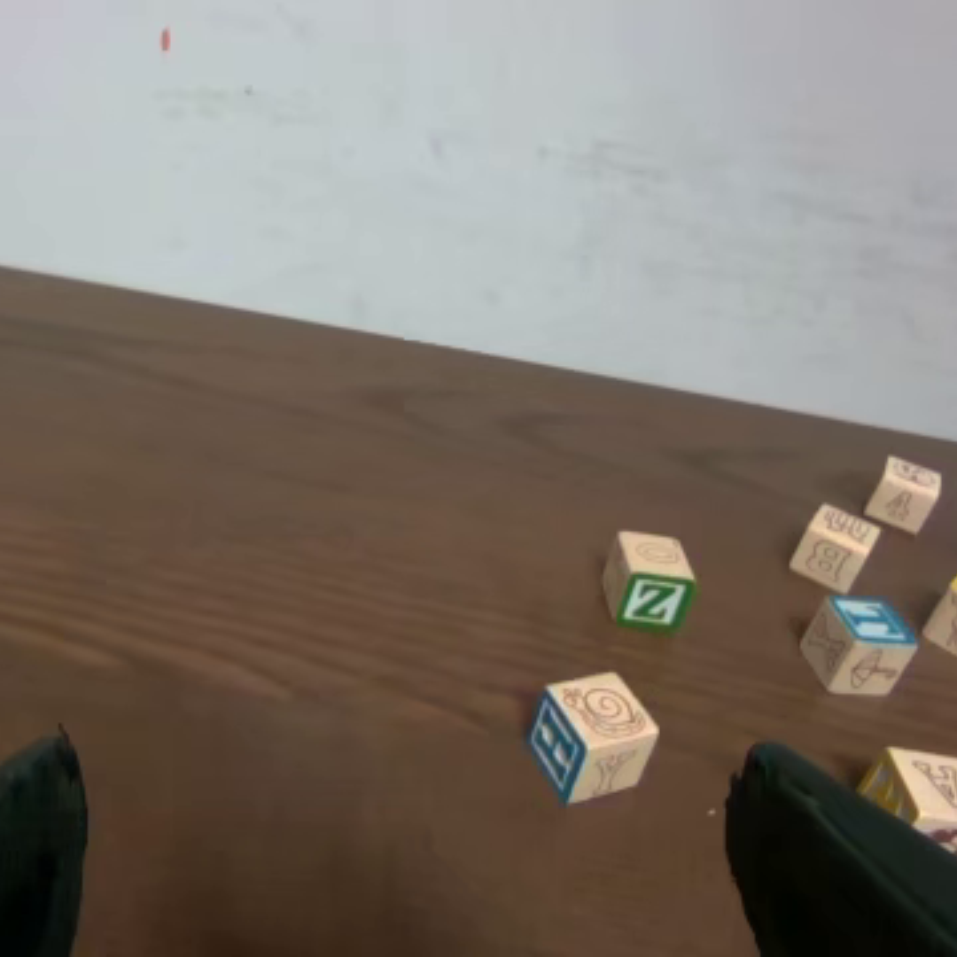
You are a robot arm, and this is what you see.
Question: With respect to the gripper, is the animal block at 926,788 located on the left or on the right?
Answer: right

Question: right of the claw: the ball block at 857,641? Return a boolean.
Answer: true

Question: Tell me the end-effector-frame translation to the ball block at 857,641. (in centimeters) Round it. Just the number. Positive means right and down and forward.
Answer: 18, 14, 21

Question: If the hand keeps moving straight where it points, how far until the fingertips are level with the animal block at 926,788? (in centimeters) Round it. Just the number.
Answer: 14

